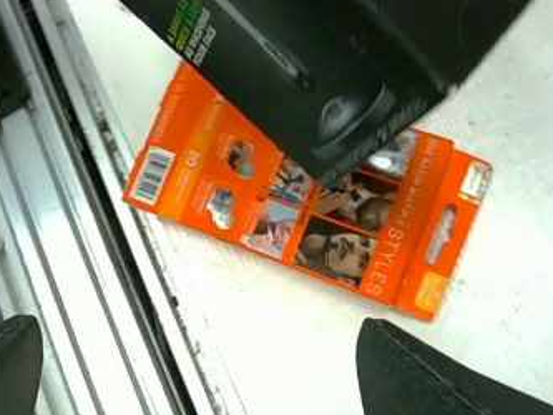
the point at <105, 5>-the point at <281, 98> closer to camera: The point at <281, 98>.
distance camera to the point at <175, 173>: 399mm.
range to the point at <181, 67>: 415mm.
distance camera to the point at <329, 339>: 385mm.
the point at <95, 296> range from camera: 416mm.
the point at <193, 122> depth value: 404mm.
